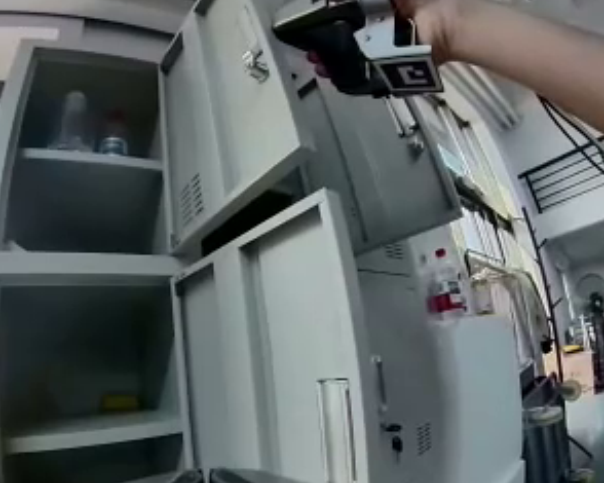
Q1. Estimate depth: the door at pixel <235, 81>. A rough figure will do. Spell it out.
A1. Sixteen inches.

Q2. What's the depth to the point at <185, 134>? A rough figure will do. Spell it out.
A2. Nineteen inches.

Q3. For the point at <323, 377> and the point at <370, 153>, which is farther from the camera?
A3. The point at <370, 153>.

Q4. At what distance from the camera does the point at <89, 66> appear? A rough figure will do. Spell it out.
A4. Nineteen inches.

